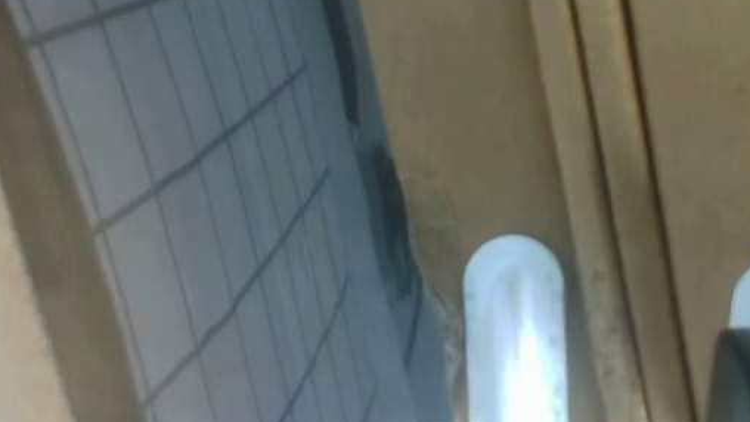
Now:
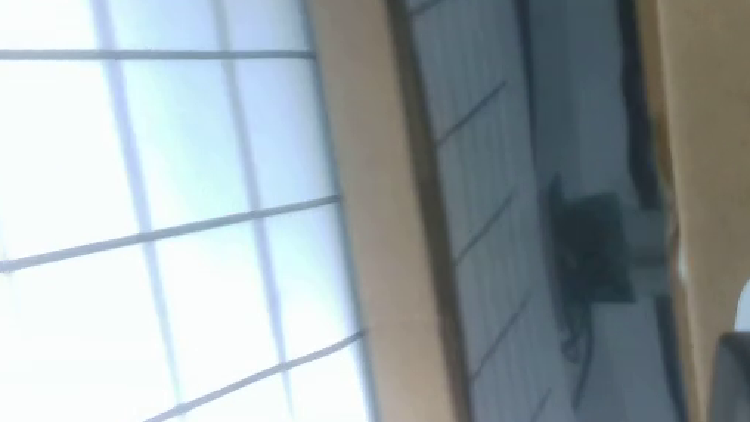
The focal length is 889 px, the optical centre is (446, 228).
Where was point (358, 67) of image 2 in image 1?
out of view
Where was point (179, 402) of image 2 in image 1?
out of view
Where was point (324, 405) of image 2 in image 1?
out of view
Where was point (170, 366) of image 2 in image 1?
out of view
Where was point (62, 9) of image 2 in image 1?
out of view
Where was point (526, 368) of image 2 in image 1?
out of view
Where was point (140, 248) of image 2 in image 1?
out of view
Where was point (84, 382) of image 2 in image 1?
out of view
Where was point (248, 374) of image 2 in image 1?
out of view
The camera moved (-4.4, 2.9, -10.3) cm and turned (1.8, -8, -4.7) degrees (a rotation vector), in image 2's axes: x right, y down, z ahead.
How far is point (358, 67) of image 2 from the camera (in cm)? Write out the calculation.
Match in image 1: out of view, so can't triangulate
Depth ≈ 28.7 cm
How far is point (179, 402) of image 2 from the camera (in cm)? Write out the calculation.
Match in image 1: out of view, so can't triangulate
Depth ≈ 24.6 cm
